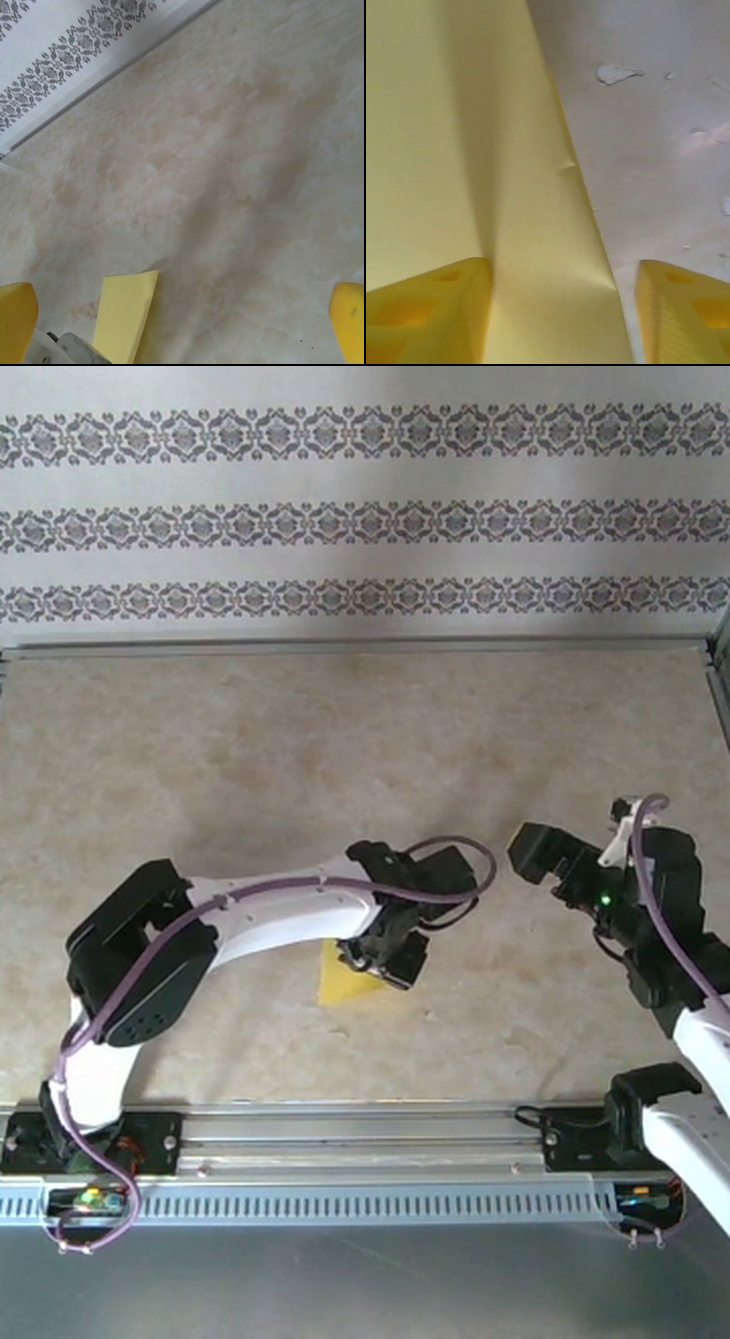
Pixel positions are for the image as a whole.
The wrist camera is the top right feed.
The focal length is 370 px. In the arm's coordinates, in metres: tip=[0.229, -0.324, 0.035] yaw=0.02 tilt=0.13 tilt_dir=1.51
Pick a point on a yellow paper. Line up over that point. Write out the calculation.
Yellow paper: pixel (399, 103)
Spot straight below the gripper: (563, 264)
Gap right in the image ≈ -0.043 m
Gap up in the image ≈ 0.042 m
Image right, in the arm's axes = (cos(yaw), sin(yaw)) = (cos(0.02), sin(0.02)) = (1.000, 0.020)
Image up, in the arm's axes = (-sin(yaw), cos(yaw)) = (-0.020, 1.000)
Move = gap right × image right + gap up × image up = -0.043 × (1.000, 0.020) + 0.042 × (-0.020, 1.000) = (-0.044, 0.041) m
New position = tip + move = (0.229, -0.324) + (-0.044, 0.041) = (0.185, -0.283) m
Distance to move = √((-0.044)² + 0.041²) = 0.060 m
Lined up before the move (within 0.02 m)? 0.060 ≥ 0.02, so no
